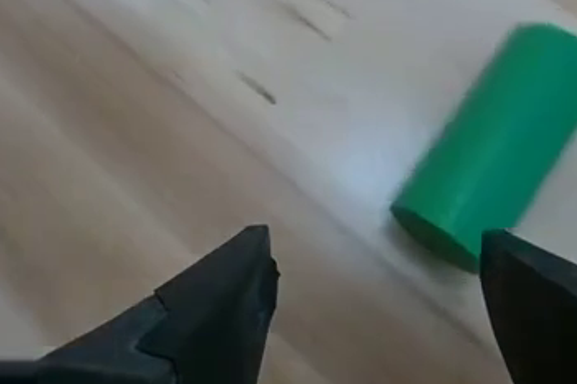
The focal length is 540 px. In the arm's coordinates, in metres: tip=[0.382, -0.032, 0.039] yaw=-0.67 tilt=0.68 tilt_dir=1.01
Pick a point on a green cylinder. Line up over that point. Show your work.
Green cylinder: pixel (475, 182)
Going straight down, the gripper lands at: (386, 274)
Error right in the picture ≈ 0.022 m
Error up in the picture ≈ 0.019 m
Picture right, in the arm's axes = (cos(yaw), sin(yaw)) = (cos(-0.67), sin(-0.67)) = (0.784, -0.621)
Picture up, in the arm's axes = (-sin(yaw), cos(yaw)) = (0.621, 0.784)
Move = error right × picture right + error up × picture up = 0.022 × (0.784, -0.621) + 0.019 × (0.621, 0.784) = (0.029, 0.001) m
Target = tip + move = (0.382, -0.032) + (0.029, 0.001) = (0.411, -0.031) m
Length of the move = √(0.029² + 0.001²) = 0.029 m
Lined up before moving (within 0.02 m)? 0.029 ≥ 0.02, so no
